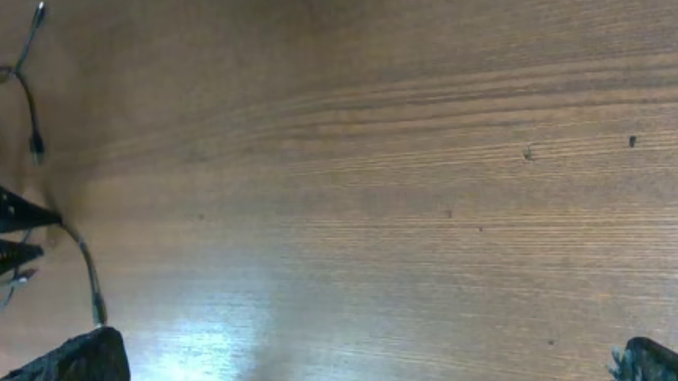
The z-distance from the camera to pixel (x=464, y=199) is 350 mm.
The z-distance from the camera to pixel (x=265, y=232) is 443 mm.
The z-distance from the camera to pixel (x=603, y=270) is 309 mm.
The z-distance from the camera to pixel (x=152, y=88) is 498 mm.
